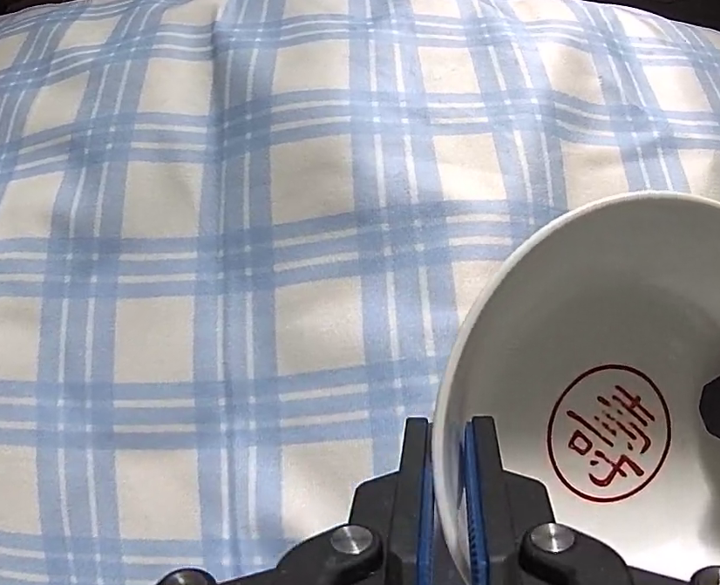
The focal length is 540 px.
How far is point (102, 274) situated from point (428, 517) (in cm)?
14.2

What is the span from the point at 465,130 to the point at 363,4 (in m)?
0.087

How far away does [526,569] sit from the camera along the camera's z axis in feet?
0.234

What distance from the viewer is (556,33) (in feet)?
0.690

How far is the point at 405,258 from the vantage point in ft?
0.568

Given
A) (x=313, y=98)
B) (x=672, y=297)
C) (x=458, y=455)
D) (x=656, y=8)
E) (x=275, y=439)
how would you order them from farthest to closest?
(x=656, y=8) → (x=313, y=98) → (x=275, y=439) → (x=672, y=297) → (x=458, y=455)

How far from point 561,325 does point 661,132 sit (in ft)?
0.396

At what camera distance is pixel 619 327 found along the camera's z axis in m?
0.140

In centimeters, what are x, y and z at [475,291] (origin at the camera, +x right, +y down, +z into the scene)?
(3.7, 0.0, 16.8)

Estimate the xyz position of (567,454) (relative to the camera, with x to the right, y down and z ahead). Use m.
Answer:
(0.058, 0.047, 0.141)

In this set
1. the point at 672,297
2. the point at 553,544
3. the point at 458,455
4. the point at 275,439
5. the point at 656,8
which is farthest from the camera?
the point at 656,8

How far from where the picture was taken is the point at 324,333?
0.550 ft

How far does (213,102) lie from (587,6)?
7.36 inches

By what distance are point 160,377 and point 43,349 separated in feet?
0.152

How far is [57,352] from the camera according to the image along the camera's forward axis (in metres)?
0.164

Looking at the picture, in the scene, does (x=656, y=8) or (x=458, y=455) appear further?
(x=656, y=8)

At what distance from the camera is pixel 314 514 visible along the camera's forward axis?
0.487 feet

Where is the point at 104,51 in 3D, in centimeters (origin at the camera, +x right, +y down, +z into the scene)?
(-11.9, -10.6, 20.6)

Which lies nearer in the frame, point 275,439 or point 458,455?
point 458,455

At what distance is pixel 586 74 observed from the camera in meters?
0.202

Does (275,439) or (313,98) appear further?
(313,98)

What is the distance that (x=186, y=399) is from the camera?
6.49 inches

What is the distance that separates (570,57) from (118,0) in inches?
9.17
